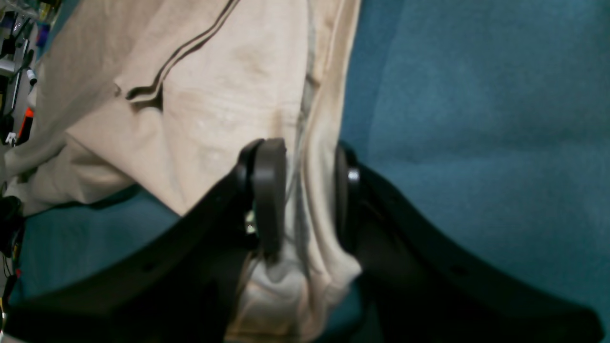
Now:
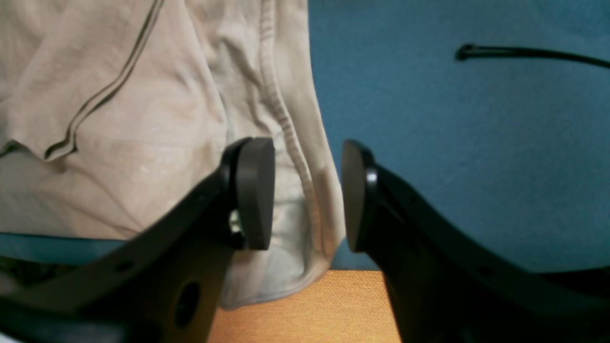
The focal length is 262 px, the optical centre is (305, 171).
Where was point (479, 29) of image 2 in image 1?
out of view
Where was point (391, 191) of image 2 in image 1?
on the gripper
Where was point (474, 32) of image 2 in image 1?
out of view
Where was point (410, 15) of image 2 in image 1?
out of view
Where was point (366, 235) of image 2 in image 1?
on the gripper
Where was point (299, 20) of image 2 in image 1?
out of view
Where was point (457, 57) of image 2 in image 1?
out of view
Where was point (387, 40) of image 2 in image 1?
out of view
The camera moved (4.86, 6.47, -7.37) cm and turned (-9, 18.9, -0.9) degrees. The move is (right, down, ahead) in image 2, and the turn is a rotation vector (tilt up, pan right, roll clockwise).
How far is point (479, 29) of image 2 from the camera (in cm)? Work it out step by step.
In image 1: out of view, so can't triangulate
Depth ≈ 12.6 cm
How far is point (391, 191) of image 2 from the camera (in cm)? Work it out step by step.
In image 1: it moves with the camera, so can't triangulate
Depth ≈ 8.0 cm
